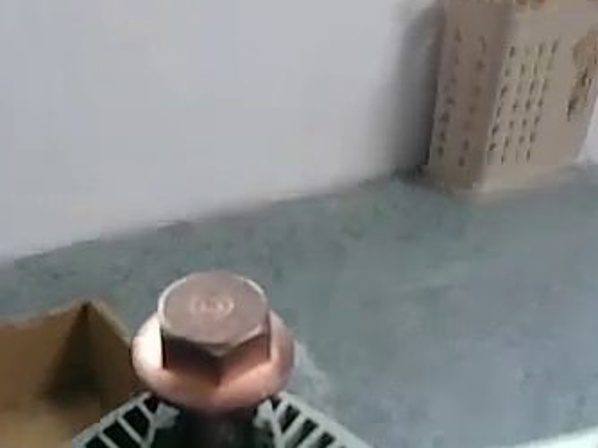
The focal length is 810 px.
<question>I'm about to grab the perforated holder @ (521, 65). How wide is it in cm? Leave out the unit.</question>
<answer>13.7</answer>
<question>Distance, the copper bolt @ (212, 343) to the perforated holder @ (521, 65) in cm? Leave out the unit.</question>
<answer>58.8</answer>
